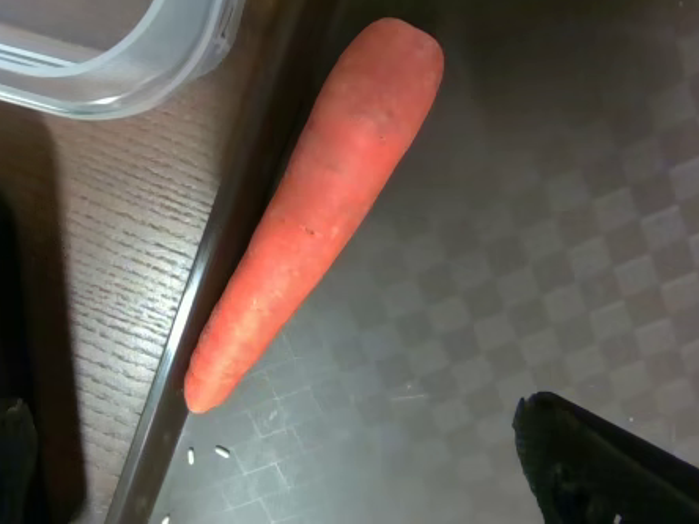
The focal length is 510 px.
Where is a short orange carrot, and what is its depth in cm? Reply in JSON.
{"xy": [378, 92], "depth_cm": 13.5}
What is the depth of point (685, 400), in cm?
18.3
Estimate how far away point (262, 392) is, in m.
0.193
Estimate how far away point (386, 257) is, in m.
0.177
